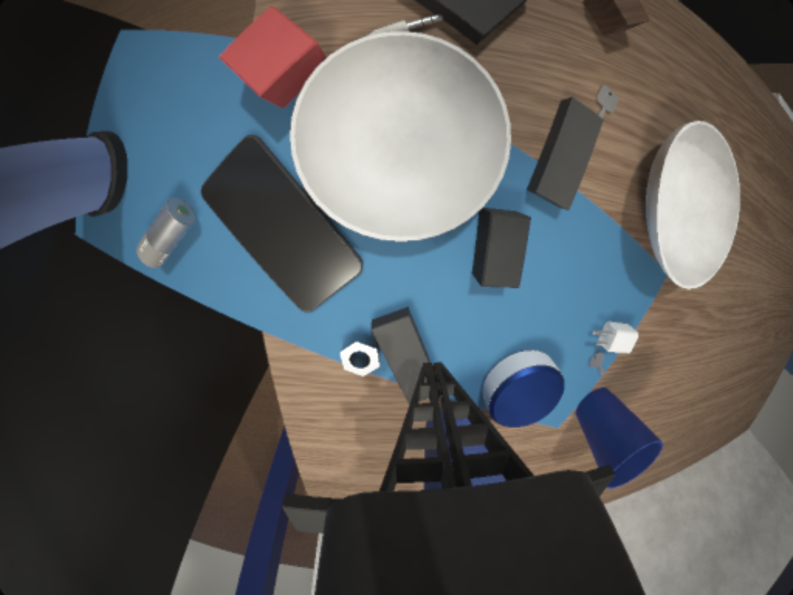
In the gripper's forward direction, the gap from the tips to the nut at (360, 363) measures 0.096 m.
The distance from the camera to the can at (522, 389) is 0.268 m.
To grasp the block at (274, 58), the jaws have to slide left.
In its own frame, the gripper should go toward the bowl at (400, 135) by 0.016 m left and 0.133 m up.
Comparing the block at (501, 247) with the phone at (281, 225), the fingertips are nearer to the block.
